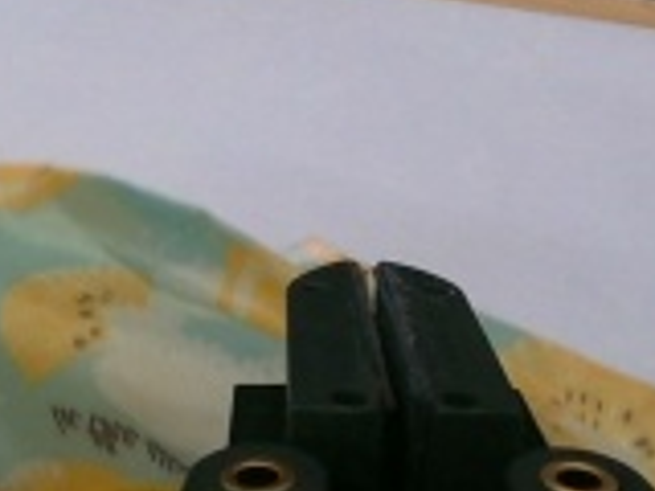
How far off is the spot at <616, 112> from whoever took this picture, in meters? Approx. 0.308 meters.
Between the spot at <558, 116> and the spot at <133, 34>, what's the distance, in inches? Approx. 6.6 inches.
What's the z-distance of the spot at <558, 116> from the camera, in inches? Approx. 12.1 inches.
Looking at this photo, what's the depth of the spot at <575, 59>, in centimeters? Approx. 33.1 centimeters.
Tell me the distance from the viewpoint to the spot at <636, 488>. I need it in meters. Approx. 0.069 meters.
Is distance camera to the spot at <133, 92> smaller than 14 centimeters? No.
